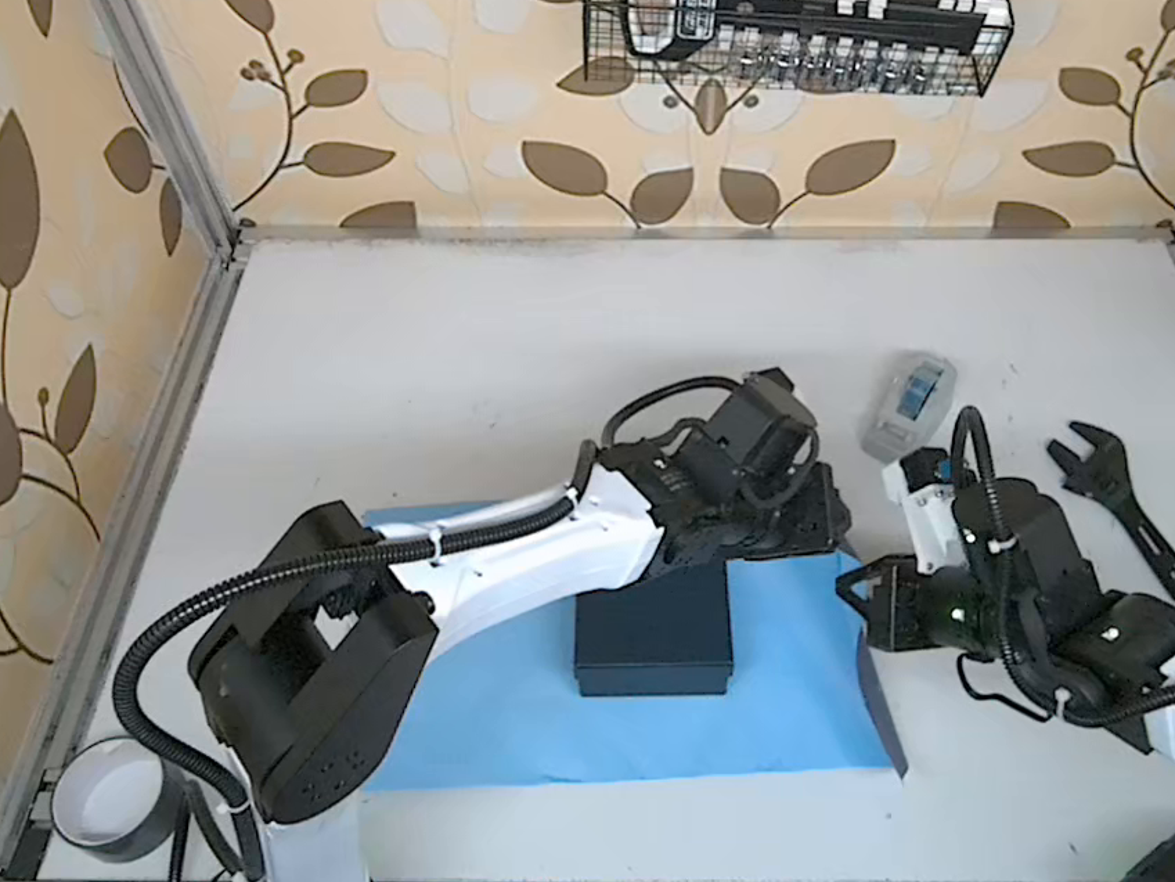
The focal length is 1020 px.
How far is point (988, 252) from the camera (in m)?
1.230
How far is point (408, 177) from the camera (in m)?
1.199
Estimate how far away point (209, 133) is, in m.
1.160
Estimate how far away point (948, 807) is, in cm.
87.3
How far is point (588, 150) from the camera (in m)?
1.176
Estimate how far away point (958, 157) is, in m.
1.173
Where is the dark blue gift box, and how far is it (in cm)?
(674, 637), 84.2 cm
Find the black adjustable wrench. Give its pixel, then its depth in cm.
(1103, 472), 100.4 cm
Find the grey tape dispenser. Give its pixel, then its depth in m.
(912, 391), 1.020 m
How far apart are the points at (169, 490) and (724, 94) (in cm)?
71.2
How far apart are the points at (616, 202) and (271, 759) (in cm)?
85.6
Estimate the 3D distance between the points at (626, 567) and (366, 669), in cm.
19.3
